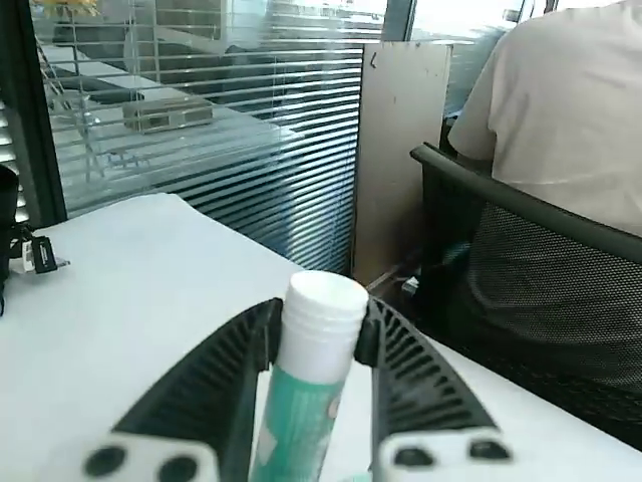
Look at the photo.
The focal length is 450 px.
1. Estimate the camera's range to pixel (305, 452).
The depth is 13.6 cm.
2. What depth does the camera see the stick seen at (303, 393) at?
I'd estimate 12.8 cm.
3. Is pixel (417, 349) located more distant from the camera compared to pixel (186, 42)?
No.
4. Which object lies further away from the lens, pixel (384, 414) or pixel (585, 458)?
Pixel (585, 458), it's more distant.
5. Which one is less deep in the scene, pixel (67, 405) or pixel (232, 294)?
Pixel (67, 405) sits closer.
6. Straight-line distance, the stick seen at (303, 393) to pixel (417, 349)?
~3.8 cm
